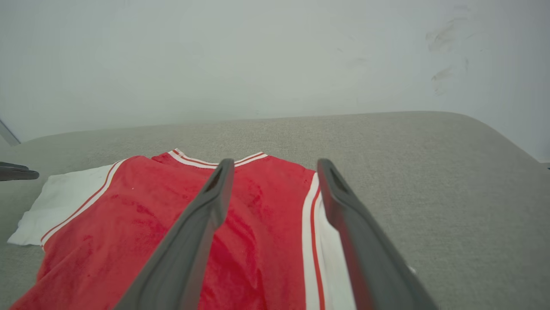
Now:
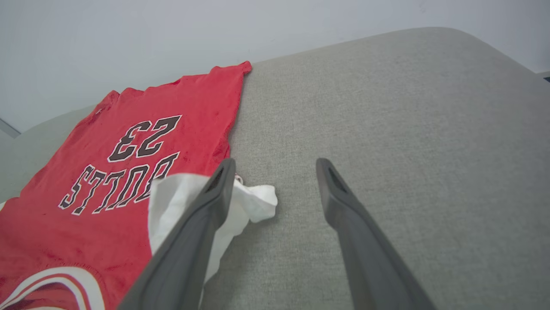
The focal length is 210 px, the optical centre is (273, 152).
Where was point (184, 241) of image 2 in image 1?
on the gripper
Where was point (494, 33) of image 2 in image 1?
[503, 121]
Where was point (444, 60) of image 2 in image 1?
[472, 153]
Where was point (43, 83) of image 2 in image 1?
[58, 97]
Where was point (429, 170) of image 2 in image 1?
[475, 283]
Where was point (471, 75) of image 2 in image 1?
[501, 173]
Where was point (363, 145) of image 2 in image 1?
[401, 240]
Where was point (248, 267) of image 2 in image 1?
out of view
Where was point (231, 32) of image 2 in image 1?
[257, 84]
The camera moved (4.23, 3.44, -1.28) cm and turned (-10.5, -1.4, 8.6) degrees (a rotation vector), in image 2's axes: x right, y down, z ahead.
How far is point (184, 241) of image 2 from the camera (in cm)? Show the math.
Same point in image 1: it moves with the camera, so can't triangulate
Depth ≈ 6.6 cm
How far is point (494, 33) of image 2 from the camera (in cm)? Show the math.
Same point in image 1: (503, 121)
Lens distortion: too large to triangulate
Depth ≈ 50.9 cm
